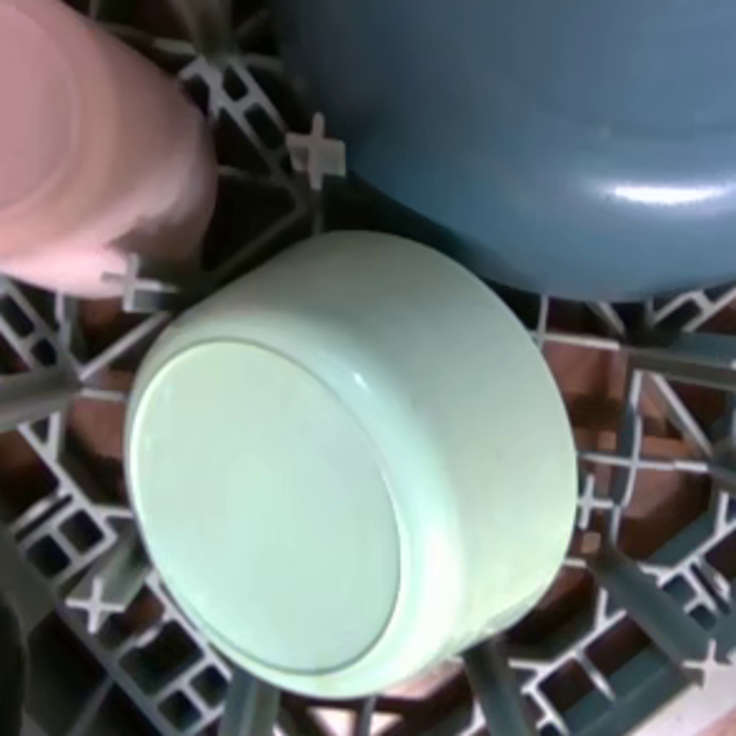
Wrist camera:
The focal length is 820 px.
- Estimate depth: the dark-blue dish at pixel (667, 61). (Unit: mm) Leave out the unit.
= 185
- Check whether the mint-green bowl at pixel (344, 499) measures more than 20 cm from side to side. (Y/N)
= N
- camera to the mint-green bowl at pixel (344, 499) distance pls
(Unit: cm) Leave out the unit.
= 17.3
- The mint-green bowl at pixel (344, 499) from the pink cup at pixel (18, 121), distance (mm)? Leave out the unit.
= 102
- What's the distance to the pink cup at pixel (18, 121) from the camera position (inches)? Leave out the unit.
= 6.4
